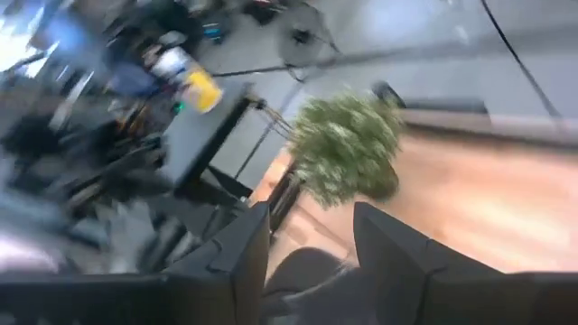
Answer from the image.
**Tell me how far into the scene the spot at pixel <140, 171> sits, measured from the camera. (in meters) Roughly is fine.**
about 0.40 meters

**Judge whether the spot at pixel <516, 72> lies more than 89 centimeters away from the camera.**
yes

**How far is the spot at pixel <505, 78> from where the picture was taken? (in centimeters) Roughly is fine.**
about 149 centimeters

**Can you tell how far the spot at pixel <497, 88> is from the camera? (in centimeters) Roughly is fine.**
about 150 centimeters

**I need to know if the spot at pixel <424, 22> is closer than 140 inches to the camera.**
yes

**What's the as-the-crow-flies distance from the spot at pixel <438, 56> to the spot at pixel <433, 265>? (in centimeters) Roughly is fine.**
about 224 centimeters

